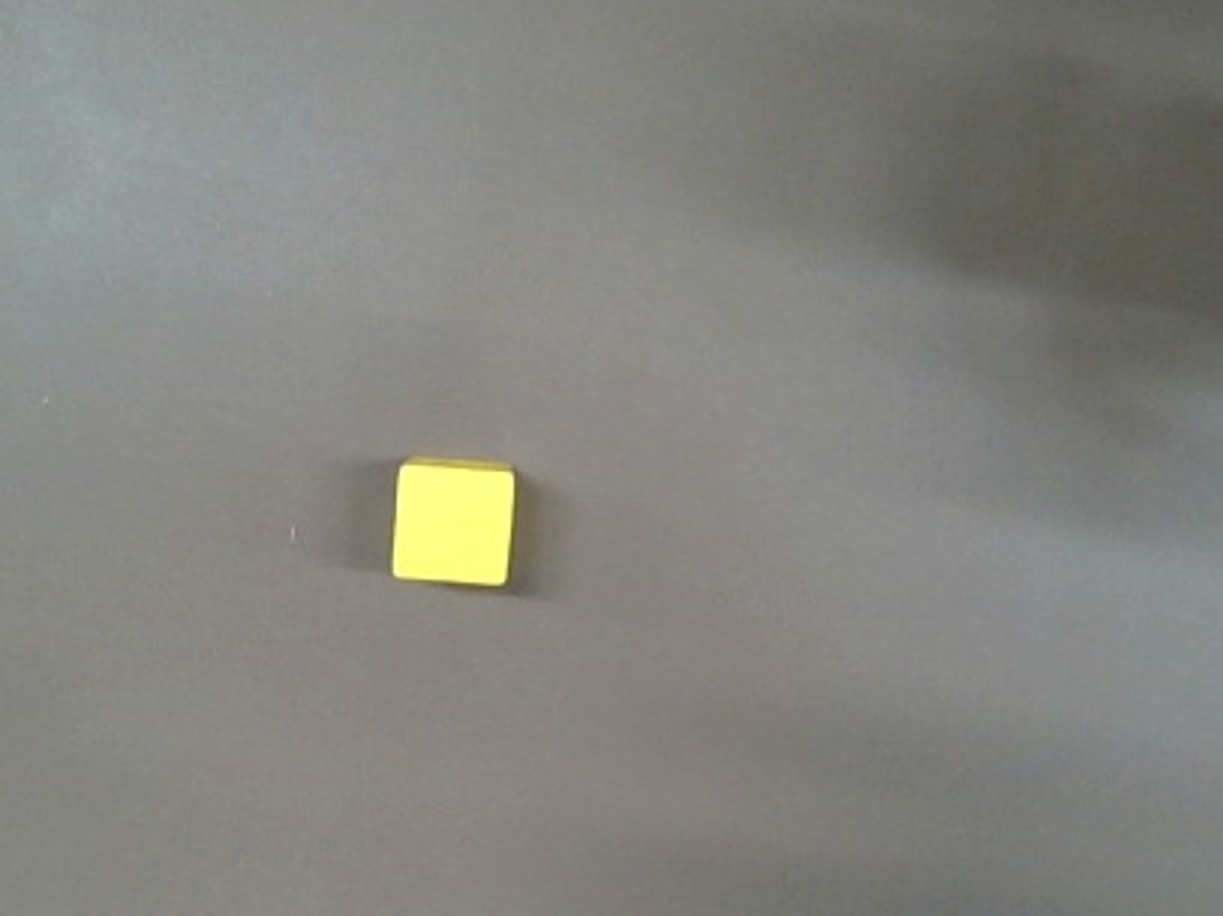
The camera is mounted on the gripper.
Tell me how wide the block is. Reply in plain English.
Somewhere near 5 centimeters.
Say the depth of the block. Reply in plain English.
50 centimeters or so.
